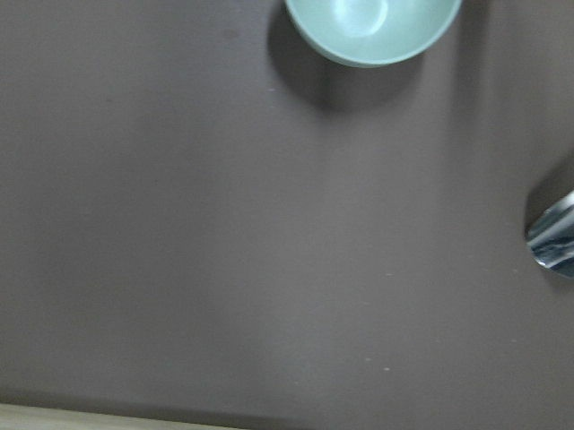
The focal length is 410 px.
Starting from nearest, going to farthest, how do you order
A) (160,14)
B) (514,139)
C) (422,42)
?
(422,42) → (160,14) → (514,139)

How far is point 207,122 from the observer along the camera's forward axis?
0.354 m

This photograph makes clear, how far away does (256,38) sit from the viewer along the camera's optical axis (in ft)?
1.162

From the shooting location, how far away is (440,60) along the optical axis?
36.8 centimetres

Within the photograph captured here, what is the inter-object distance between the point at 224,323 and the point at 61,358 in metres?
0.141

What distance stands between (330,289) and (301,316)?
3.5 centimetres

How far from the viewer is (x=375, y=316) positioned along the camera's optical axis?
371 millimetres

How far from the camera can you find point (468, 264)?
0.374 m

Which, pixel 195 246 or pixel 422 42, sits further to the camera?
pixel 195 246

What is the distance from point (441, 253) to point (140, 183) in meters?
0.271

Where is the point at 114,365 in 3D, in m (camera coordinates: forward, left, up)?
(0.355, 0.149, -0.130)

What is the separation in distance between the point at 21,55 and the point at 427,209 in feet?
1.212

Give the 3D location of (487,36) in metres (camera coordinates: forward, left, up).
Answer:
(0.370, -0.178, 0.159)

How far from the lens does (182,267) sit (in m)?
0.357

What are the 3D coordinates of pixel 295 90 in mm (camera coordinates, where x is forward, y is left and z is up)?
(359, -6, 106)

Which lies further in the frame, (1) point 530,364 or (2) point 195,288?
(1) point 530,364

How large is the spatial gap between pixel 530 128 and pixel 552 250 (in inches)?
4.36

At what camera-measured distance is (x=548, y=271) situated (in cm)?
37.9

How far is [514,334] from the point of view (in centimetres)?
38.0

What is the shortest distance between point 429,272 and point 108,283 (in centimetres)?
28.1

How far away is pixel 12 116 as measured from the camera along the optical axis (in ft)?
1.126

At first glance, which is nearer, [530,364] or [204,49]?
[204,49]

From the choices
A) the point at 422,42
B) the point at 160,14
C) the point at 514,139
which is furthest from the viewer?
the point at 514,139
